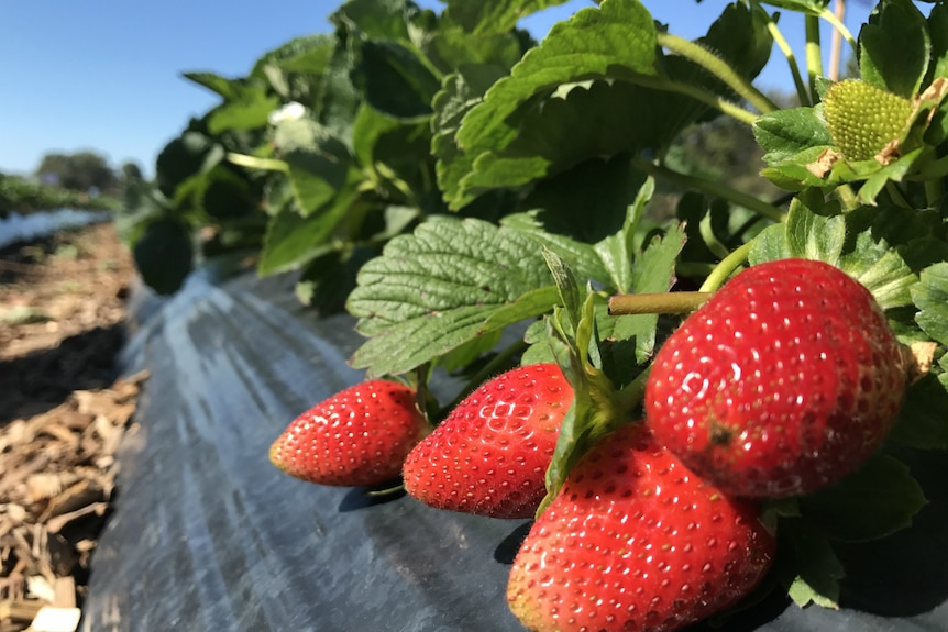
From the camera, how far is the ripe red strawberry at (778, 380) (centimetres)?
16.9 cm
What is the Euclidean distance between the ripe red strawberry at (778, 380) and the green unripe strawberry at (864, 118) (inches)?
2.5 in
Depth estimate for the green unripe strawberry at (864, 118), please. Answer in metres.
0.205 m
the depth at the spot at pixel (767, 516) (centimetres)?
18.5 cm
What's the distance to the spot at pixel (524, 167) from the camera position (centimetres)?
30.3 cm
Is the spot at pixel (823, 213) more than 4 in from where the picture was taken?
Yep
